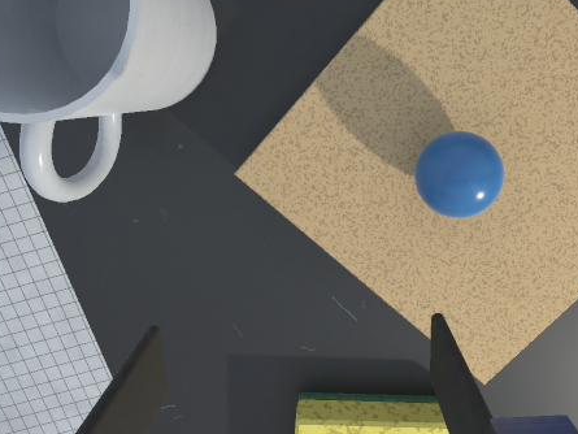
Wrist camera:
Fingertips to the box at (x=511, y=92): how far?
approx. 16.8 centimeters
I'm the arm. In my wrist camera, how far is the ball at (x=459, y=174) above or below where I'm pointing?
up: 3.0 centimeters
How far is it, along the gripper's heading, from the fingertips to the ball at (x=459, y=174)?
approx. 8.2 centimeters
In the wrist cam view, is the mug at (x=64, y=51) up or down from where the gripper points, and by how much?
up: 8.2 centimeters
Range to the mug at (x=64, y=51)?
approx. 23.9 centimeters
